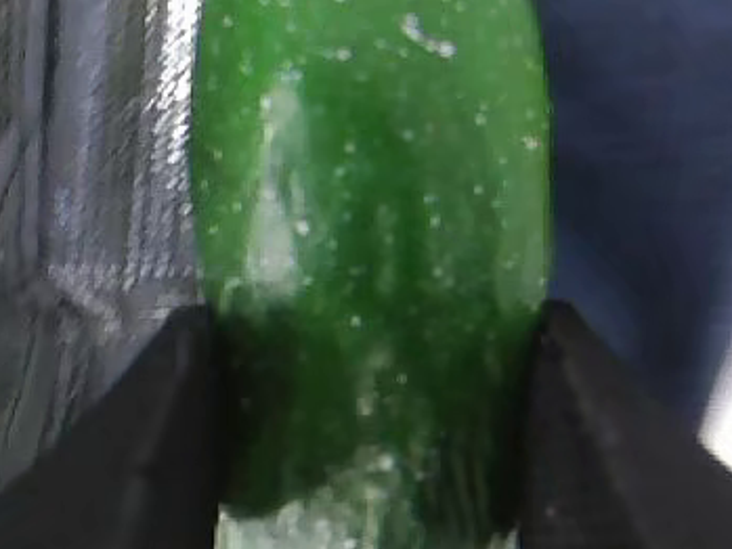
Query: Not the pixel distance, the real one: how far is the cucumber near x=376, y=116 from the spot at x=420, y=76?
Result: About 0.6 cm apart.
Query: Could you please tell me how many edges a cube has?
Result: A cube has twelve edges.
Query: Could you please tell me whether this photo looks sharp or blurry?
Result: The photo looks rather blurry, with little fine detail.
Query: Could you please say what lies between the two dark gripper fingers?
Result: A shiny green object with light specks is between the two dark fingers.
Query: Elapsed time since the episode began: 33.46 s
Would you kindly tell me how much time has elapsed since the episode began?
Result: 33.46 seconds
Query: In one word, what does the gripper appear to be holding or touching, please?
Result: Cucumber
